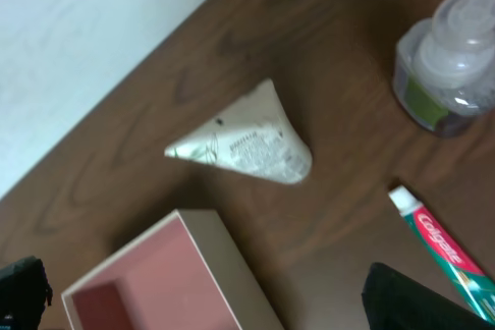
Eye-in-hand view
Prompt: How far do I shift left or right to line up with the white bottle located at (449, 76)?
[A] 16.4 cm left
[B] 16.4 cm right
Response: B

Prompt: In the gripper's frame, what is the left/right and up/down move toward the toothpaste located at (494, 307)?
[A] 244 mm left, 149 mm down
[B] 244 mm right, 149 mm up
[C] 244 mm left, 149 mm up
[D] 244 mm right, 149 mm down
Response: D

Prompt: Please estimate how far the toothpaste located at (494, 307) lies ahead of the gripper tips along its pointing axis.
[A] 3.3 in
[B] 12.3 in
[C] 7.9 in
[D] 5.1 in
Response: D

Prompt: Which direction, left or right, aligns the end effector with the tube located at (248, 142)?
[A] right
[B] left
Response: A

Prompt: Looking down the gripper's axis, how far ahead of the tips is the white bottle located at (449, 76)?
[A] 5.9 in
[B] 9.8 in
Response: A

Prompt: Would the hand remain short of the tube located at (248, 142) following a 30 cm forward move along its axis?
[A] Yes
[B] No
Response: B

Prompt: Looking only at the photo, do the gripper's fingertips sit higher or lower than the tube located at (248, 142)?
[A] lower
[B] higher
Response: A

